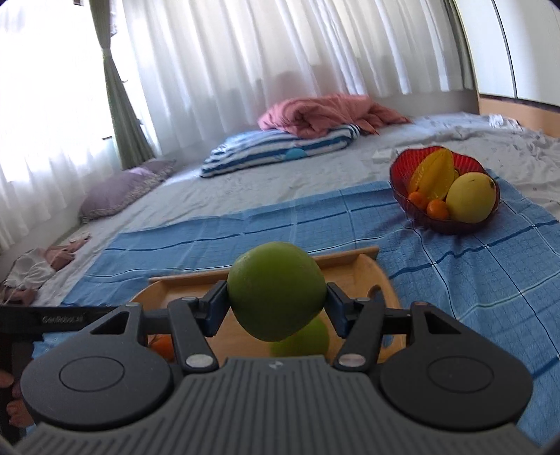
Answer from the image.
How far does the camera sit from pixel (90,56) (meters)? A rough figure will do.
1.22 m
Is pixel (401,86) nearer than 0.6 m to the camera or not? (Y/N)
N
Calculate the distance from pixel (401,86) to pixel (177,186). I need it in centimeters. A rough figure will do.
138 cm
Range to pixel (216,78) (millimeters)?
1402 mm
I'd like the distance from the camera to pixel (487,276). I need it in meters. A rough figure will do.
0.25 m
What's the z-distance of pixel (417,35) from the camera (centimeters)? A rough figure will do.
111 cm
